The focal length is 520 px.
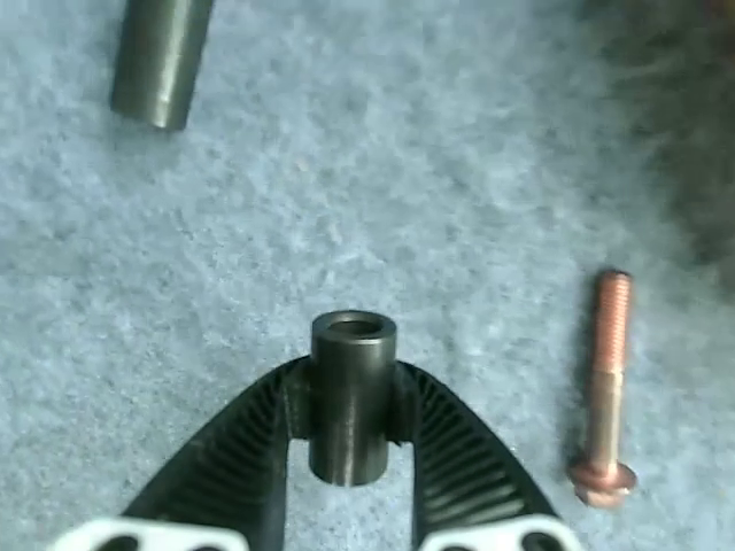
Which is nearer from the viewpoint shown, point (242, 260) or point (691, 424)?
point (242, 260)

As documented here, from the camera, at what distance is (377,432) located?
0.109m

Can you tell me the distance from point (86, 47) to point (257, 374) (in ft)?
0.323

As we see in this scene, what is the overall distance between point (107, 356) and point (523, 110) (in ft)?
0.453

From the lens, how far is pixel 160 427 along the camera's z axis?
0.162 meters

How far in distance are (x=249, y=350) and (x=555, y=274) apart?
94mm

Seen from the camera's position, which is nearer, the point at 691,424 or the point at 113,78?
the point at 113,78

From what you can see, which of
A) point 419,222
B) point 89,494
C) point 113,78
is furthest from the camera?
point 89,494

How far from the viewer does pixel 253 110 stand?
0.135 metres

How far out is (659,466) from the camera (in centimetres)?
17.3

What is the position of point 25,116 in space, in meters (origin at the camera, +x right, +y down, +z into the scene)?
(-0.092, -0.041, 0.134)

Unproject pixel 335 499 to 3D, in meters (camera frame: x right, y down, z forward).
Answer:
(-0.015, 0.074, 0.172)

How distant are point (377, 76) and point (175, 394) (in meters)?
0.111

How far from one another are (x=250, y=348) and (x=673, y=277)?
127 millimetres

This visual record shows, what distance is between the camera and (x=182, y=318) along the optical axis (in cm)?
15.2

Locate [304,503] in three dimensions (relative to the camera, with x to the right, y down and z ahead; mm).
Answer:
(-25, 75, 172)

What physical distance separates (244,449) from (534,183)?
10.2 cm

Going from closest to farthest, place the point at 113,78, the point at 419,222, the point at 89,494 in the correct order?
the point at 113,78 < the point at 419,222 < the point at 89,494

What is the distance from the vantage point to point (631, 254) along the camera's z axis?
0.151 m

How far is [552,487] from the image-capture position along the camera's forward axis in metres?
0.174

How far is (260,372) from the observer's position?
158 millimetres

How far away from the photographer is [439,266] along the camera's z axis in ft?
0.493

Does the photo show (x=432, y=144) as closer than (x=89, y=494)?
Yes
